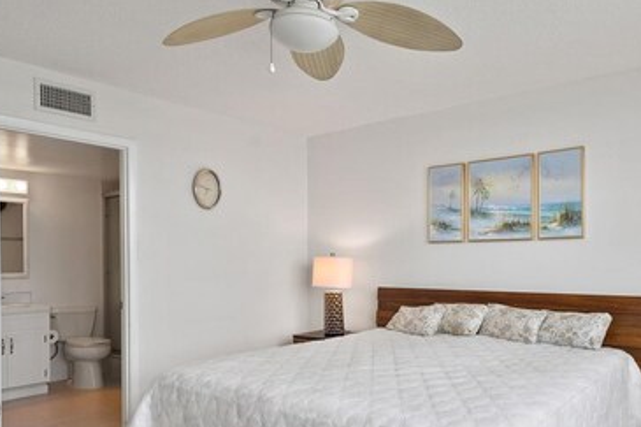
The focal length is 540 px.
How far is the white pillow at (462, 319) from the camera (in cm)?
380.3
